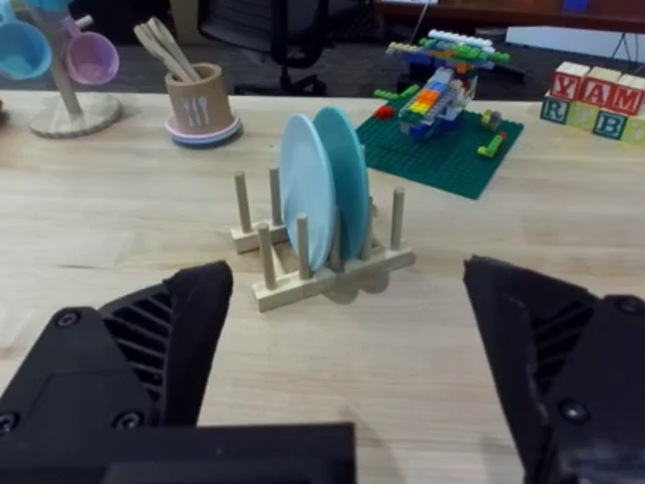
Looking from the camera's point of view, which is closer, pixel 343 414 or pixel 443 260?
pixel 343 414

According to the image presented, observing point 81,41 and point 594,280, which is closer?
point 594,280

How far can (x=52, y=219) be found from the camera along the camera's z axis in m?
0.469

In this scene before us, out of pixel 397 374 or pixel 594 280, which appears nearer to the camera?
pixel 397 374

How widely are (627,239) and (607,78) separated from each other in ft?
0.662

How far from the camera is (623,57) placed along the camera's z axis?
2.664 meters

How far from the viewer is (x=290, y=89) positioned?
2382mm

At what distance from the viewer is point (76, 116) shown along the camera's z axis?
601 millimetres

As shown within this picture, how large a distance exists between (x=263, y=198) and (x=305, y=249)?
141 millimetres

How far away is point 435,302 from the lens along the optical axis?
378mm

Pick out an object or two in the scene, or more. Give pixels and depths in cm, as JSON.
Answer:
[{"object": "rack", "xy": [298, 288], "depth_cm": 37.5}]

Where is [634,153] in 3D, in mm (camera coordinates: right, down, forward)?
(325, -93, 523)

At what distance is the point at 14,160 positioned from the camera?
21.55 inches

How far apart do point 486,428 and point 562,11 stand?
119.9 cm

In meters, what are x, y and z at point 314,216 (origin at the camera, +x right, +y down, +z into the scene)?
(-0.006, -0.017, 0.350)

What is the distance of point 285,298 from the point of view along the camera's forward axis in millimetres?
377

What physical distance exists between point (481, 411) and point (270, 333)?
0.483 feet

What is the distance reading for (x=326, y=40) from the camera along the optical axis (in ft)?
6.372
